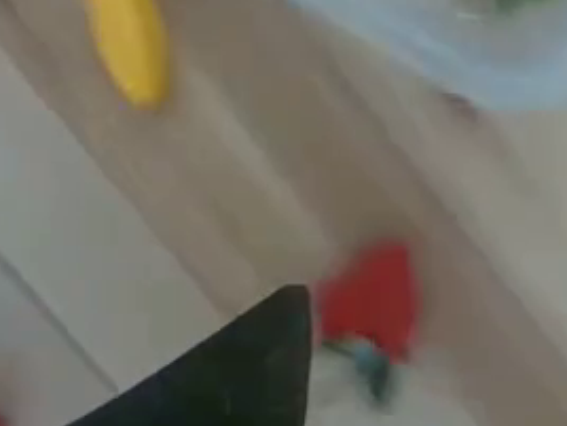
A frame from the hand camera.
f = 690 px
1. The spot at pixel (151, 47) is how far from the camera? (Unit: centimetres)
approximately 20.5 cm
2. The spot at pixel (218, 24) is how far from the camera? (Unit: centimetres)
approximately 21.2 cm
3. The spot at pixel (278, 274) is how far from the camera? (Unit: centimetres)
approximately 22.5 cm
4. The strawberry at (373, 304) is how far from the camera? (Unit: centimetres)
approximately 21.5 cm
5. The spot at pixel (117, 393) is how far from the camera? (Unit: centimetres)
approximately 24.0 cm
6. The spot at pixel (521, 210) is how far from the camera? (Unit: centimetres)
approximately 20.9 cm
